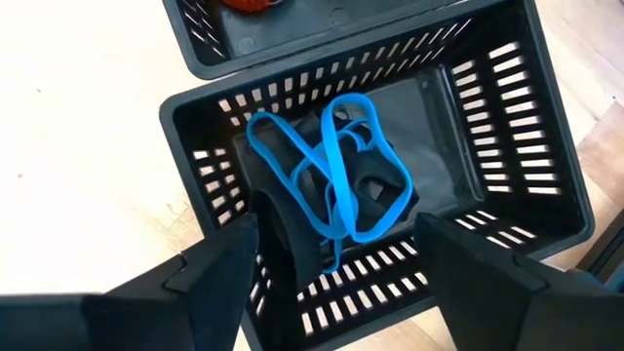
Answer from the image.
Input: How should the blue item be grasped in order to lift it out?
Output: Pinch one of its raised loops and lift slowly so that it does not snag on the dark items around it.
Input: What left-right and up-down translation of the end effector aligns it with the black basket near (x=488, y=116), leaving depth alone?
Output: 82 mm to the right and 26 mm up
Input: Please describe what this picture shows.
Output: The picture shows a top-down view of a slotted black plastic basket holding a looped blue band and some dark items, with part of another black container beside it and dark gripper fingers at the lower edge.
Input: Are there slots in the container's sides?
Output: Yes, its sides have rows of narrow openings.
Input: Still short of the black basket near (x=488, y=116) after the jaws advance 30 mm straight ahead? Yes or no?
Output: yes
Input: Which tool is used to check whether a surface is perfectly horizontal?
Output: A spirit level
